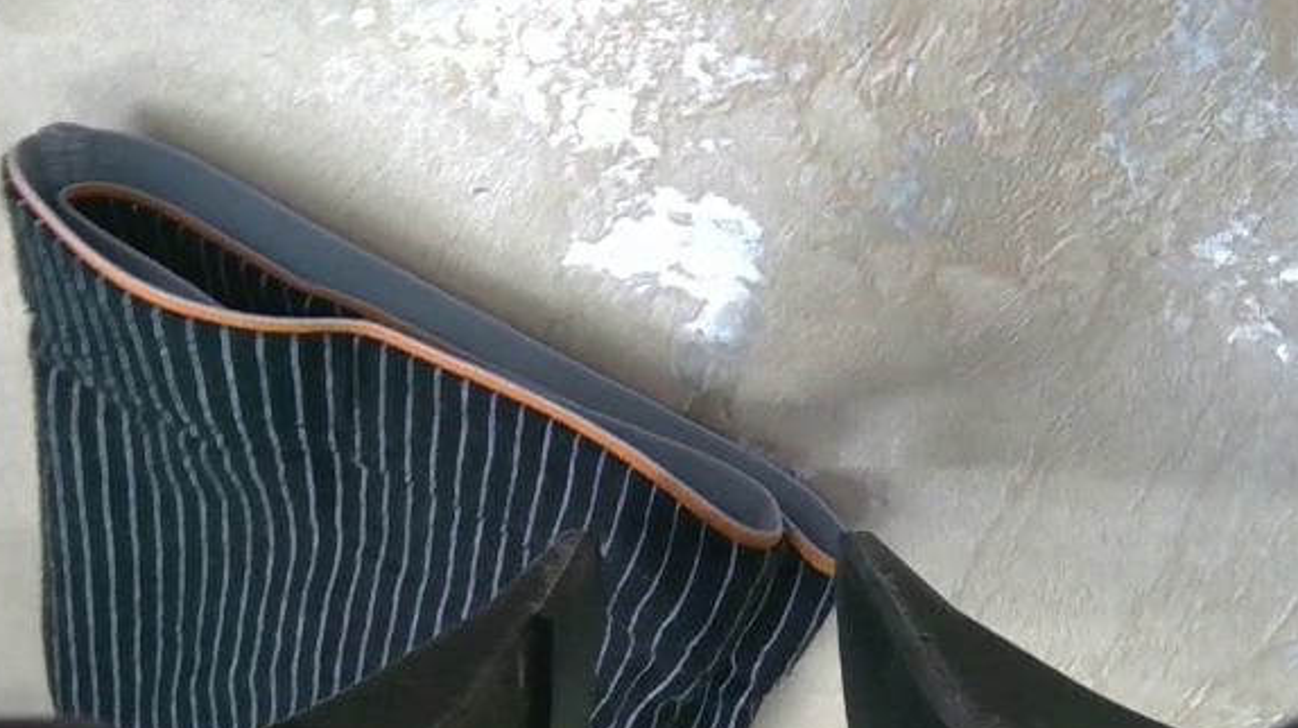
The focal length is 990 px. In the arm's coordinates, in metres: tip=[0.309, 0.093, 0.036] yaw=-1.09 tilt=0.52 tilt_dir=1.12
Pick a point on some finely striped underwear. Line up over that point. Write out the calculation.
Finely striped underwear: pixel (326, 451)
Where the gripper would land: (751, 496)
Error right in the image ~ -0.079 m
Error up in the image ~ 0.000 m
Image right, in the arm's axes = (cos(yaw), sin(yaw)) = (cos(-1.09), sin(-1.09)) = (0.462, -0.887)
Image up, in the arm's axes = (-sin(yaw), cos(yaw)) = (0.887, 0.462)
Move = error right * image right + error up * image up = -0.079 * (0.462, -0.887) + 0.000 * (0.887, 0.462) = (-0.036, 0.070) m
Goal = tip + move = (0.309, 0.093) + (-0.036, 0.070) = (0.273, 0.163) m
Length of the move = sqrt((-0.036)**2 + 0.070**2) = 0.079 m
Already lined up (within 0.02 m)? 0.079 >= 0.02, so no
